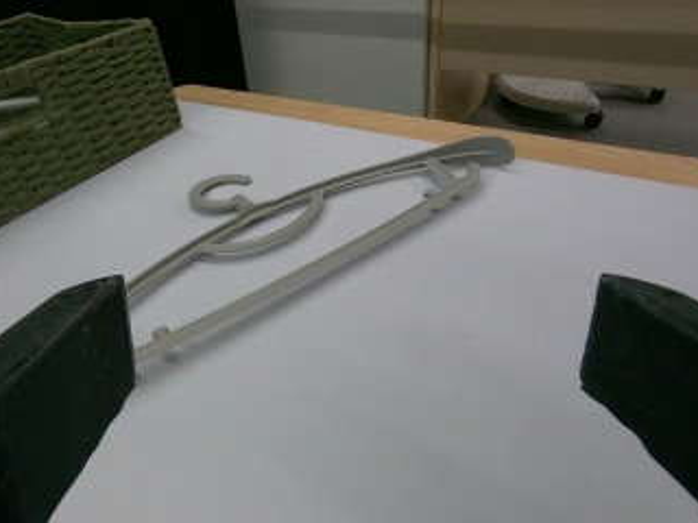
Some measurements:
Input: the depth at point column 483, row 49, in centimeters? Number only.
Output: 139.4
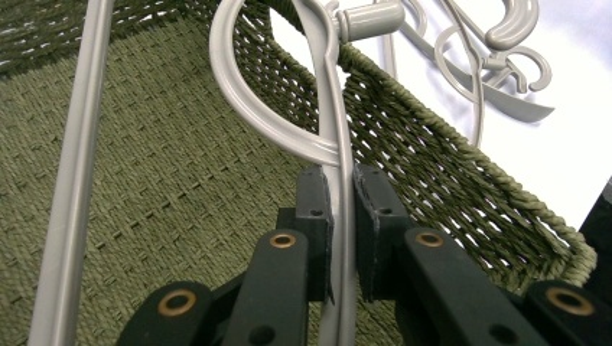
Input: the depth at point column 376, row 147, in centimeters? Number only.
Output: 20.9
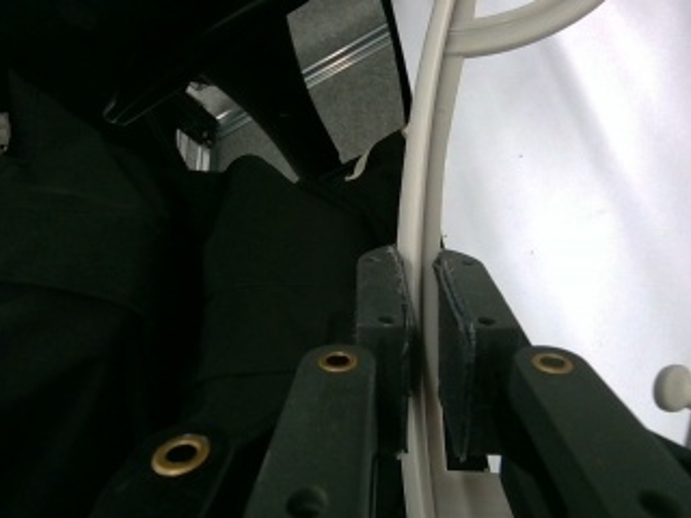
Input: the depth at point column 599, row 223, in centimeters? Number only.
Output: 19.6
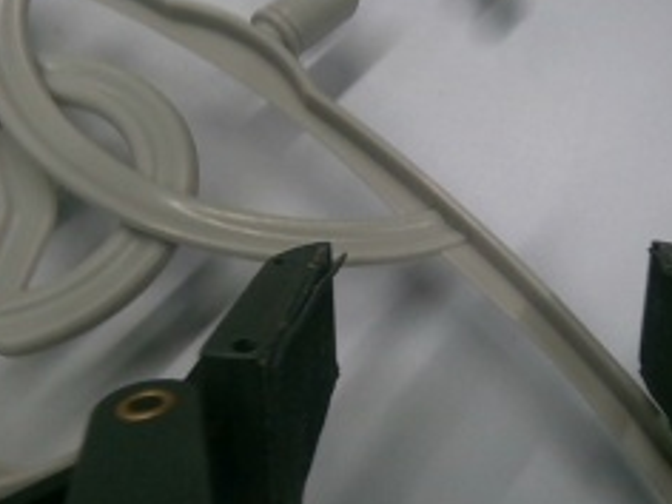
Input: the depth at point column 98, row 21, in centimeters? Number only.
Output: 17.3
